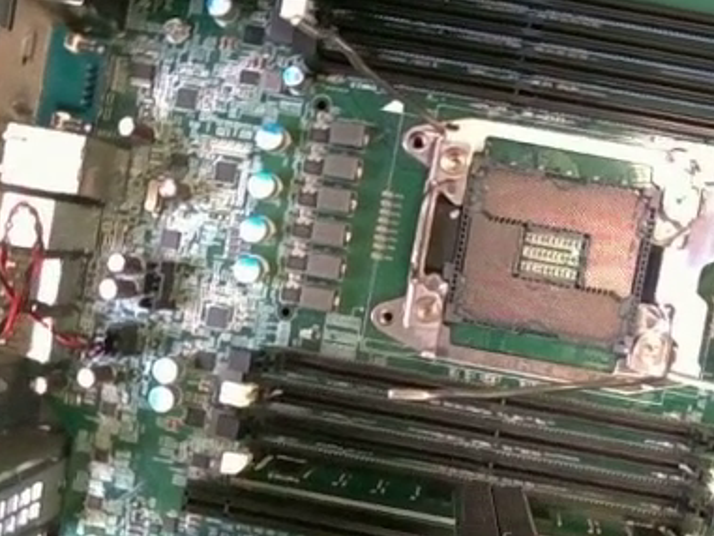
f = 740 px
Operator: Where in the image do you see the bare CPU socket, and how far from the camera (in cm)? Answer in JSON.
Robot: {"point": [550, 267], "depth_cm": 22.6}
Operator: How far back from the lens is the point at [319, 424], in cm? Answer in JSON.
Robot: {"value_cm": 23.4}
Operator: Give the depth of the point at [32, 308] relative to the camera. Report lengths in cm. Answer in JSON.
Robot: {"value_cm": 23.7}
